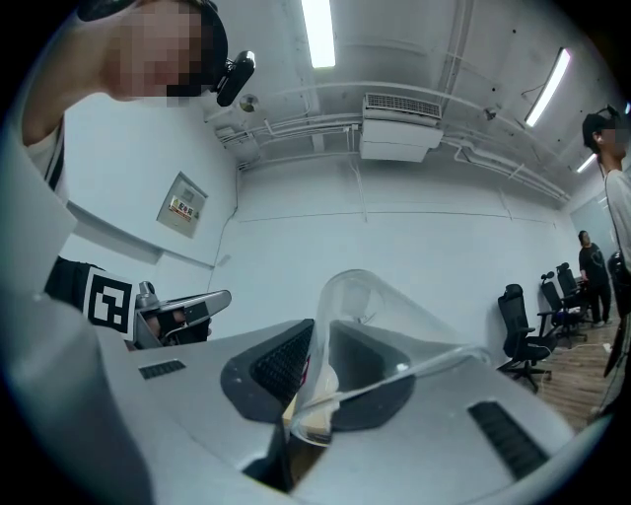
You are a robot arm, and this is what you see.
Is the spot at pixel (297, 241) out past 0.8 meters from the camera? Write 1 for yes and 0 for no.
1
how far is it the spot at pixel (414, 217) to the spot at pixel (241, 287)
About 2.21 meters.
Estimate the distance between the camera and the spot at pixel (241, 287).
About 1.58 meters.
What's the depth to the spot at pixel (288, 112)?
About 1.49 meters.
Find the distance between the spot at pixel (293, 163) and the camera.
About 2.12 meters.
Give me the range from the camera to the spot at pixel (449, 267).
About 1.34 meters.
